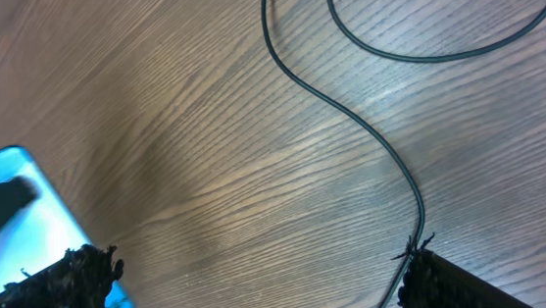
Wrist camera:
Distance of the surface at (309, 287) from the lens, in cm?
33.7 cm

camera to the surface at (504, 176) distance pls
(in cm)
26.4 cm

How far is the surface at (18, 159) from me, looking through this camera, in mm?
224 mm

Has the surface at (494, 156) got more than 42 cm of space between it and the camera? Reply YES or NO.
NO

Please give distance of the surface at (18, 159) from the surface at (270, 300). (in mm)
275 mm

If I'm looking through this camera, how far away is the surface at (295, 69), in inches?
12.4 in

